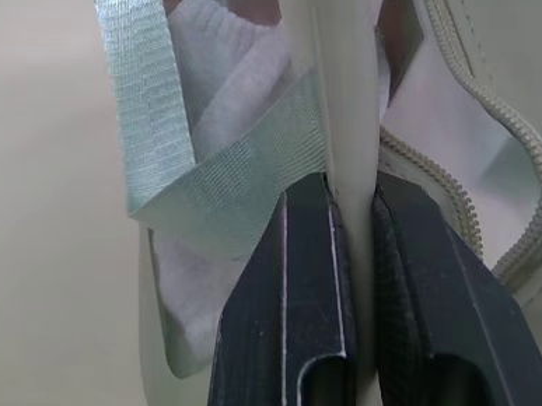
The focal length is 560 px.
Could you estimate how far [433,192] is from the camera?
0.293 feet

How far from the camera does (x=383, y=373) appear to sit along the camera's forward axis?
2.77 inches

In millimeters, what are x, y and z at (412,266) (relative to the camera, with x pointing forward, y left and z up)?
(66, -17, -8)

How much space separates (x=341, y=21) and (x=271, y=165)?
37 mm

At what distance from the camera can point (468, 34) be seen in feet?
0.36

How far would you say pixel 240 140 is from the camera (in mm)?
118

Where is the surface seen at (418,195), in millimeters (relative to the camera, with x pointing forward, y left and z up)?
(77, -21, 1)

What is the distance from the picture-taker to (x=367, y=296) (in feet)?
0.25

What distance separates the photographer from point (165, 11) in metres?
0.18

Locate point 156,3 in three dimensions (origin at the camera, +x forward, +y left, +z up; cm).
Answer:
(17.8, 3.8, 6.5)

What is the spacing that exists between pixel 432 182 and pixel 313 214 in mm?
26

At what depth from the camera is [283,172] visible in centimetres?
10.8

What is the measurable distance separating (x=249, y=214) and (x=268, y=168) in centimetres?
1.5

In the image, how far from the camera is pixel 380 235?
74mm

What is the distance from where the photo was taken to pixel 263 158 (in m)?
0.11

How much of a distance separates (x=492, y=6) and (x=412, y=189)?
0.06m

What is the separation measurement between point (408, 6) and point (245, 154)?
1.84 inches

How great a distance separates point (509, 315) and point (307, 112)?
0.05m
